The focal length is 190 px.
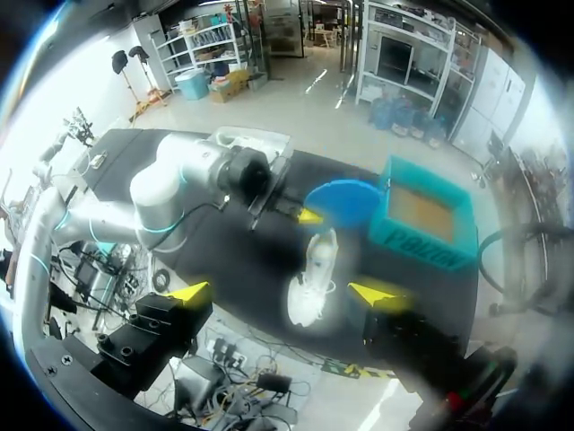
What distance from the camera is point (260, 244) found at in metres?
0.620

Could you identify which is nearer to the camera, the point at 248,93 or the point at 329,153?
the point at 329,153

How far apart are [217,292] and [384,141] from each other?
7.789 ft

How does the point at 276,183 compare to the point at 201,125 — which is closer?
the point at 276,183

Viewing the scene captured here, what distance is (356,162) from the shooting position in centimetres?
182.3

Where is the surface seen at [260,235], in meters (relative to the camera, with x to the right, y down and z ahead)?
(-0.070, 0.061, 0.635)

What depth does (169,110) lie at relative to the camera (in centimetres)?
299.7

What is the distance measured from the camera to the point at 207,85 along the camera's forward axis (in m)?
2.925

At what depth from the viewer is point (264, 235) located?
2.079 feet

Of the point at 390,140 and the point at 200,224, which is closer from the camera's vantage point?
the point at 200,224

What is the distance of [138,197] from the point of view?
264 millimetres

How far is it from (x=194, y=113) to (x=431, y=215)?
351.0cm

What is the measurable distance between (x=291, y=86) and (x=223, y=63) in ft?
4.788

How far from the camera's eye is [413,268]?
20.43 inches

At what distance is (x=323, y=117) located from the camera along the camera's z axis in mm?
2249

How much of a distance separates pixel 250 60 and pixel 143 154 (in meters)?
2.896

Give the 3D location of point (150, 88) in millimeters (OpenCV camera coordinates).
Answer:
(-3126, -3082, 2898)

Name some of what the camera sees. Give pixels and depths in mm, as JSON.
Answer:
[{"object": "shoe", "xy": [310, 279], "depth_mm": 465}, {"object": "open shoebox", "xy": [422, 221], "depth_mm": 590}]
